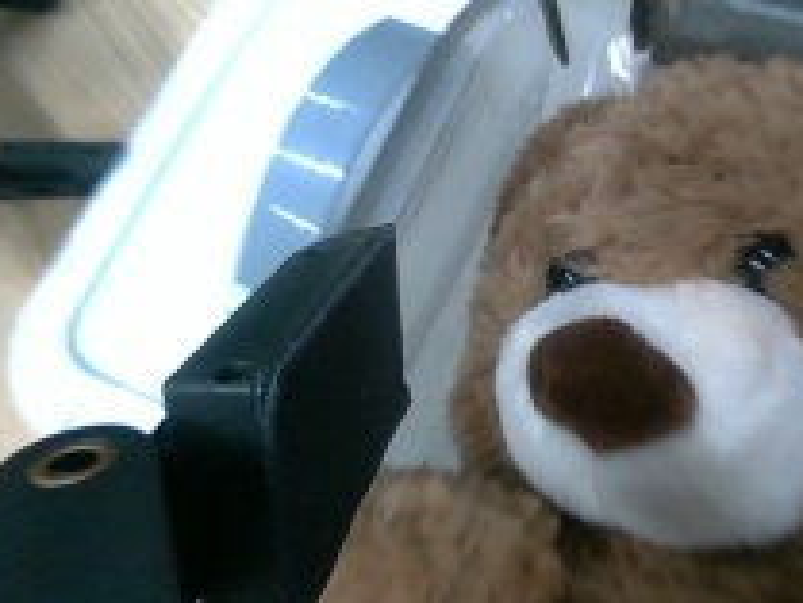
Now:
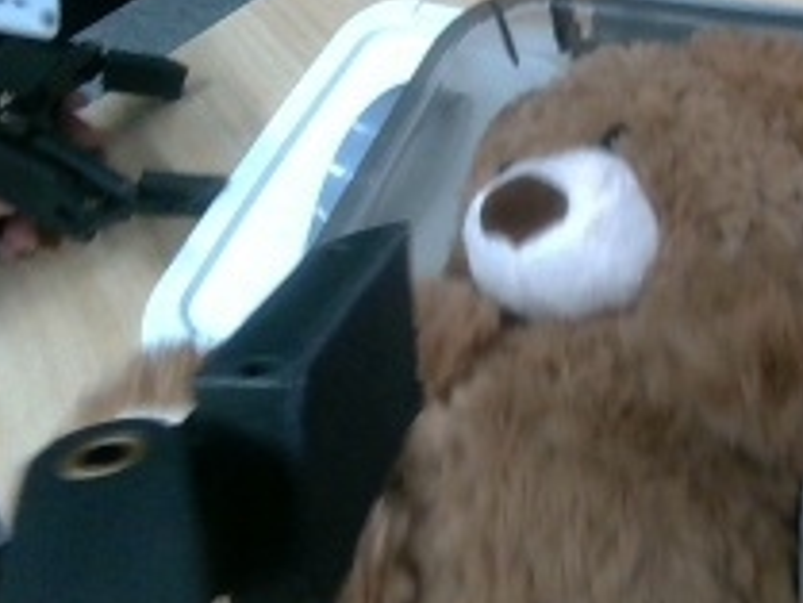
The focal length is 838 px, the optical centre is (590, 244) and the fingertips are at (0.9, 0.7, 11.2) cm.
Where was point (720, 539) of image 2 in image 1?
out of view
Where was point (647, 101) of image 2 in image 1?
out of view
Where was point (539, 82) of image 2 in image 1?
[602, 92]
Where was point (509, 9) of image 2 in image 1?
out of view
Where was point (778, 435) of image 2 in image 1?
out of view
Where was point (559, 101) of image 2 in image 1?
[660, 172]
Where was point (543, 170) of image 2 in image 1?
[647, 323]
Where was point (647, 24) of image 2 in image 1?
[788, 26]
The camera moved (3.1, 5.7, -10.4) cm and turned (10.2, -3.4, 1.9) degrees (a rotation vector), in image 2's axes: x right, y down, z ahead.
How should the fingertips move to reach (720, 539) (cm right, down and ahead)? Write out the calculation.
Same point in image 1: out of view, so can't triangulate
Estimated depth ~ 18.3 cm
Right of the camera = (x - centre x) * depth / focal length = (720 - 590) * 18.3 / 838 = 2.8 cm
Down from the camera = (y - centre y) * depth / focal length = (539 - 244) * 18.3 / 838 = 6.4 cm
Offset = (right, down, depth) - fingertips = (2.8, 6.4, 18.3) - (0.9, 0.7, 11.2) = (1.9, 5.7, 7.1) cm
If I closed now, would that point be between the fingertips? no
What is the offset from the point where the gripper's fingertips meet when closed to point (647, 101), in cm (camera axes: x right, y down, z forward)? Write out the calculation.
Same point in image 1: out of view, so can't triangulate
Estimated depth ~ 25.1 cm
Right of the camera = (x - centre x) * depth / focal length = (647 - 590) * 25.1 / 838 = 1.7 cm
Down from the camera = (y - centre y) * depth / focal length = (101 - 244) * 25.1 / 838 = -4.3 cm
Offset = (right, down, depth) - fingertips = (1.7, -4.3, 25.1) - (0.9, 0.7, 11.2) = (0.8, -5.0, 13.9) cm
If I closed now, would that point be between the fingertips? no
